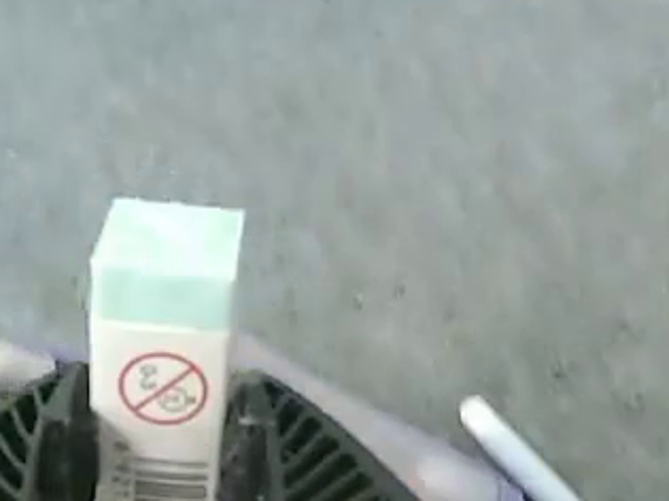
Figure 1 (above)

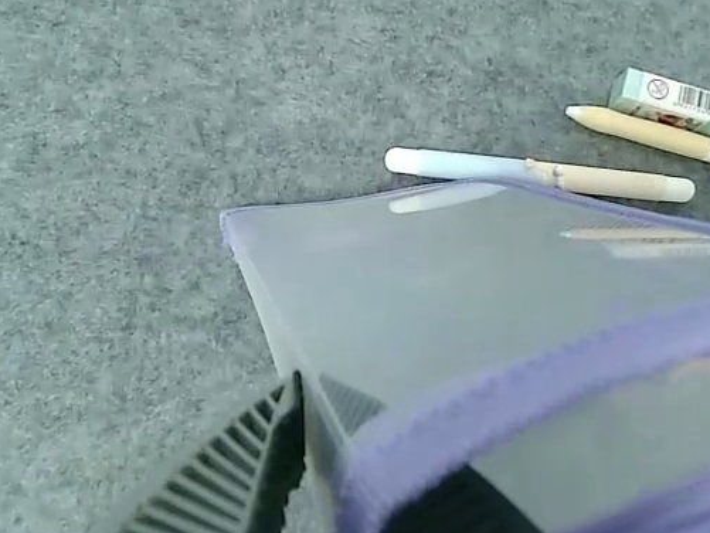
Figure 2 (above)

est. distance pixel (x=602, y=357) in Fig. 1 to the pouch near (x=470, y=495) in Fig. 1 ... 8 cm.
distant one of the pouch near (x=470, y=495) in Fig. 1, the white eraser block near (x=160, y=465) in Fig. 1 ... The pouch.
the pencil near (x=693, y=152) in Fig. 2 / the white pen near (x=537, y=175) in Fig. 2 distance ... 8 cm.
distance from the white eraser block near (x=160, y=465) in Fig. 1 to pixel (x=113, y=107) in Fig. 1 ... 39 cm.
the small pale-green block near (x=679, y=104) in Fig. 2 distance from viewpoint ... 29 cm.
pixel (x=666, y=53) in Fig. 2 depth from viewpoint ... 32 cm.
